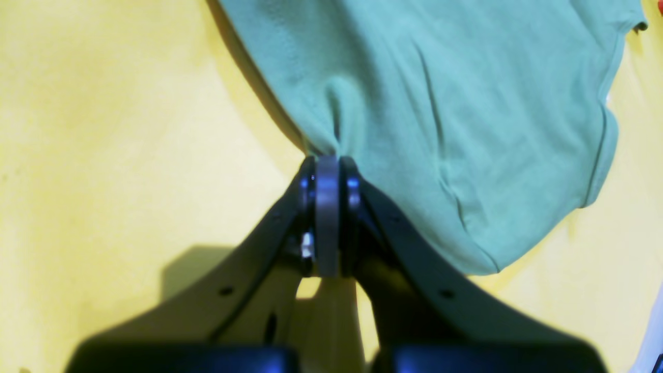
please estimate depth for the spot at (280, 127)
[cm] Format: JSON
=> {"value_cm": 14.1}
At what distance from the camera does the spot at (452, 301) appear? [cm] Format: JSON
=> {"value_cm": 5.5}
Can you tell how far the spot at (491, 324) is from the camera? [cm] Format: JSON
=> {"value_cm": 5.0}
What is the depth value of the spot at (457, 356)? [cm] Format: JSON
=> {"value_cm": 3.7}
